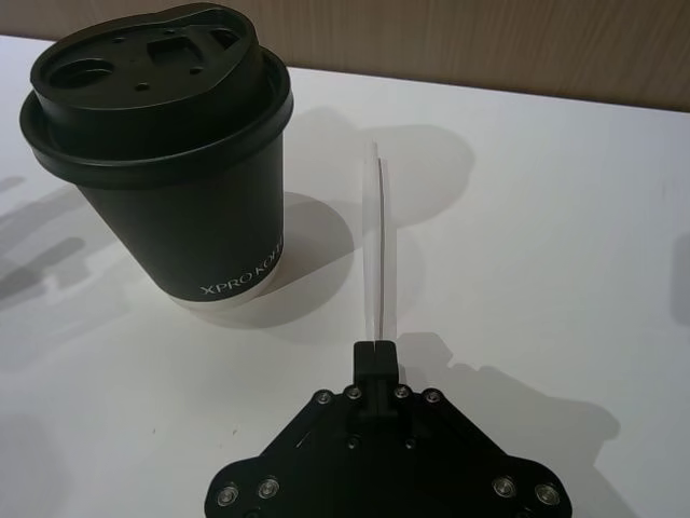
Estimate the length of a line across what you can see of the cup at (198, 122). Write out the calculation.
Real size ≈ 8.5 cm
Edges: (102, 217), (271, 52)
Size in the image = √((271 - 102)² + (217 - 52)²) = 236 px
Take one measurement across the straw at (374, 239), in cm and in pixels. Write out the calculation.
Real size ≈ 1.8 cm
Edges: (362, 239), (396, 239)
Size in the image = 396 - 362 = 34 px
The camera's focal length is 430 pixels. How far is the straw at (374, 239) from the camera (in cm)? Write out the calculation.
Depth = focal length × real size / size in the image = 430 × 1.8 / 34 = 22.8 cm
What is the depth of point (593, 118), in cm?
31.2
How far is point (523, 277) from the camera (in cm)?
21.8
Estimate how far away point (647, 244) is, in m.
0.233
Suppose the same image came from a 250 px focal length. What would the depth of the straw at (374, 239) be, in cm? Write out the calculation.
Depth = focal length × real size / size in the image = 250 × 1.8 / 34 = 13.2 cm
